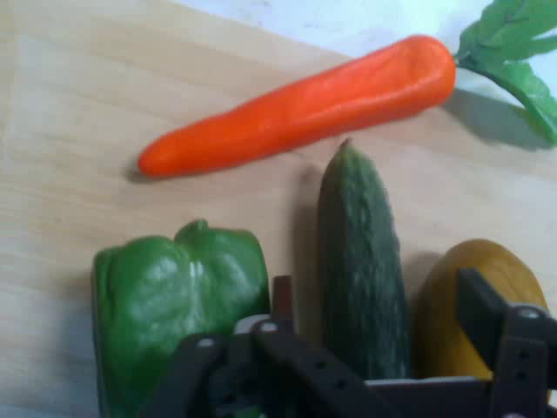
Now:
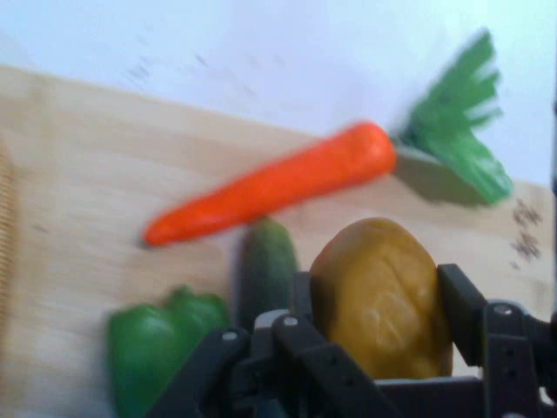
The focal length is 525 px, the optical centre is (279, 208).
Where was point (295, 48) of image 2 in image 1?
out of view
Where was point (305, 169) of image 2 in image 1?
[353, 86]
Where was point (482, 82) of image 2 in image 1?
out of view
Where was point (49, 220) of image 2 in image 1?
[3, 137]
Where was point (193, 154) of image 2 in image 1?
[200, 65]
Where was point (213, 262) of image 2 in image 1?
[228, 204]
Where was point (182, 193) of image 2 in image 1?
[186, 114]
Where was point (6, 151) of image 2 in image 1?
out of view
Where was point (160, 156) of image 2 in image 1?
[157, 64]
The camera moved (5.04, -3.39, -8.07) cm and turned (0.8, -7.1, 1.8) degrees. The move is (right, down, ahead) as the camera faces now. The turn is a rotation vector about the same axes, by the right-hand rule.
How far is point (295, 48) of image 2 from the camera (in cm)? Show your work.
Match in image 1: out of view, so can't triangulate
Estimated depth ≈ 40.8 cm
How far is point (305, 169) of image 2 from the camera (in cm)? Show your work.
Match in image 1: (353, 86)
Lens distortion: small
With the camera's turn undone = (353, 86) rotated by (-0.8, 7.1, -1.8) degrees = (417, 87)
Shift in x = 417 - 305 = 112 px
Pixels from centre = 417 - 279 = 138 px
Depth = (focal length × move right - pixels from centre × move ahead) / shift = (525 × 5.04 - 138 × (-8.07)) / 112 = (2646 - (-1113.66)) / 112 = 3759.66 / 112 = 33.6 cm
